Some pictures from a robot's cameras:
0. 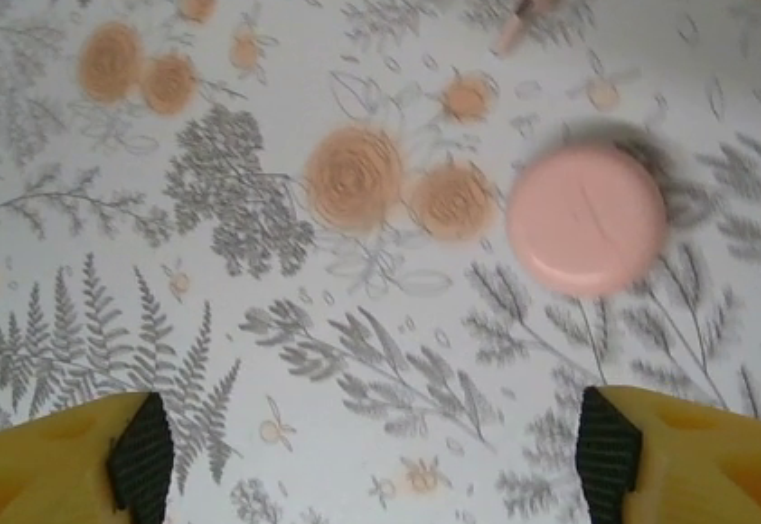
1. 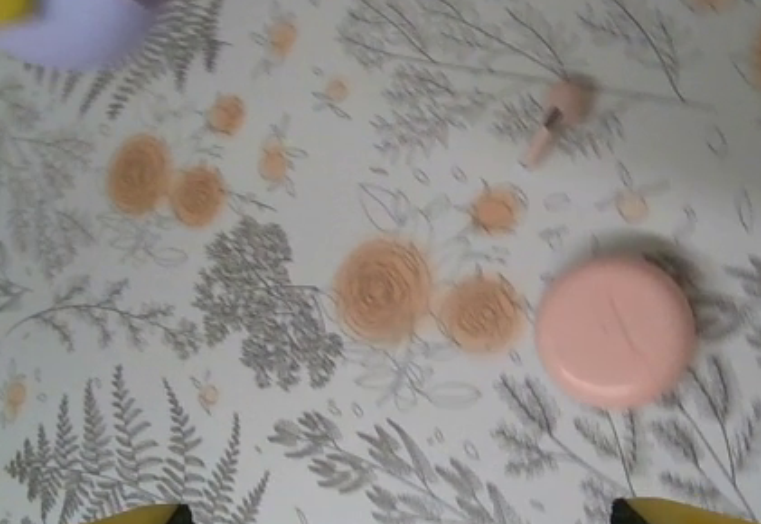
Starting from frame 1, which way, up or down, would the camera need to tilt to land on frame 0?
Down.

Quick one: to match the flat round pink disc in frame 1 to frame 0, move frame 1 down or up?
Up.

